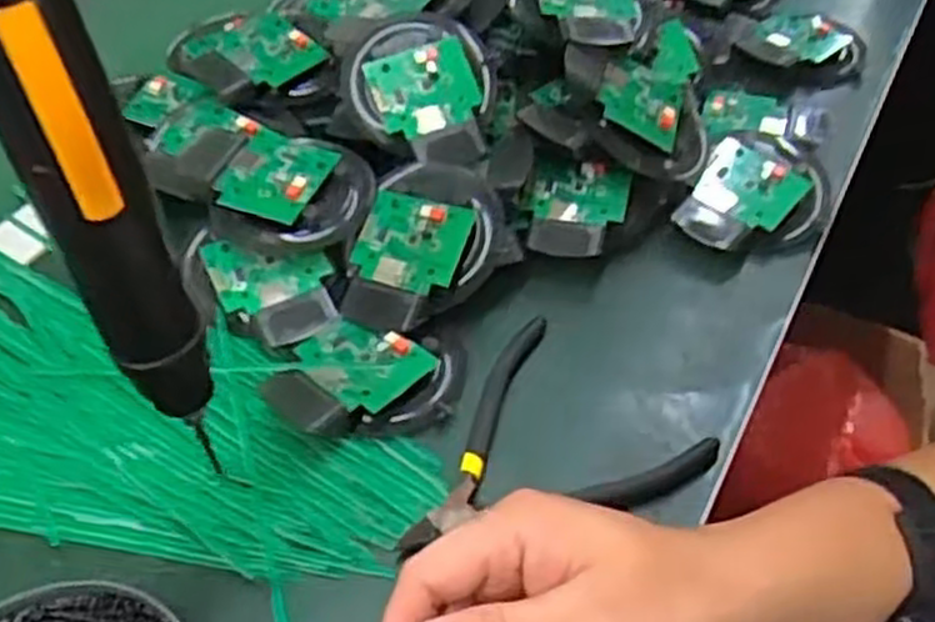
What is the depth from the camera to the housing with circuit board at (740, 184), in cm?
54.7
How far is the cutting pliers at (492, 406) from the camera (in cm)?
42.1
